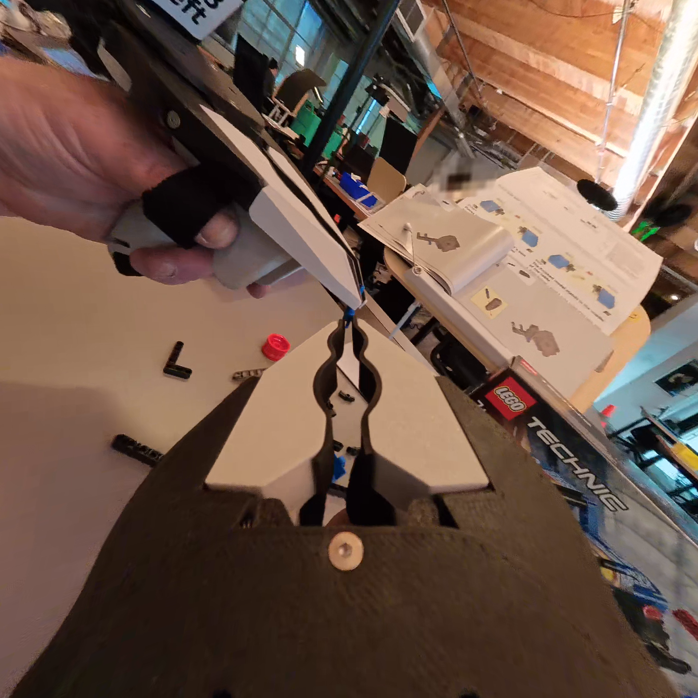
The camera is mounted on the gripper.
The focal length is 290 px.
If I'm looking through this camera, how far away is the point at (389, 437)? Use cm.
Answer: 7.4 cm.
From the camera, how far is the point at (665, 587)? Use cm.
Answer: 21.9 cm.
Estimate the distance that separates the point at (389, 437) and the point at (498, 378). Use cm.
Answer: 23.0 cm.
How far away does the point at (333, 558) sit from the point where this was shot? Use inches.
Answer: 1.9 in.
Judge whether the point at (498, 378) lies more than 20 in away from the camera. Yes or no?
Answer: No.
